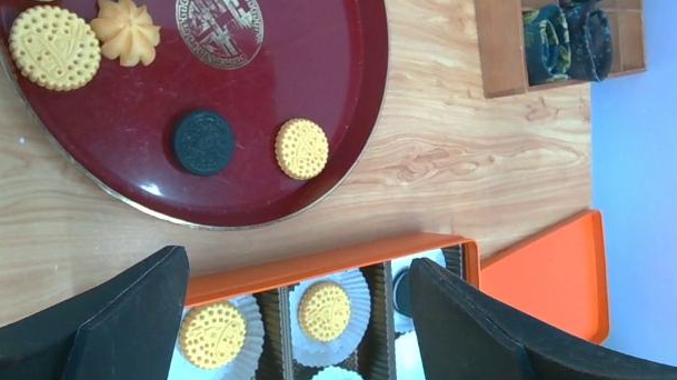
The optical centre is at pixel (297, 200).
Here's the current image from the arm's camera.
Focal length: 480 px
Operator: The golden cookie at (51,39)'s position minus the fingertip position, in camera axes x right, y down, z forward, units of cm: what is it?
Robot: (-14.1, -11.1, 12.4)
